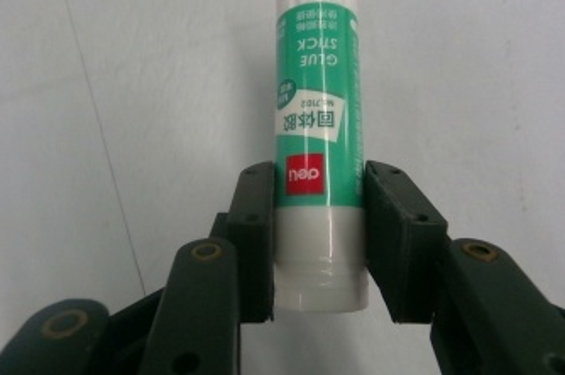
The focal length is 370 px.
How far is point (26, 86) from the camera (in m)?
0.149
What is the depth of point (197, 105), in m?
0.152
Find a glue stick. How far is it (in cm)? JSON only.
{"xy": [320, 277], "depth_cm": 8.1}
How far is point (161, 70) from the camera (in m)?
0.154
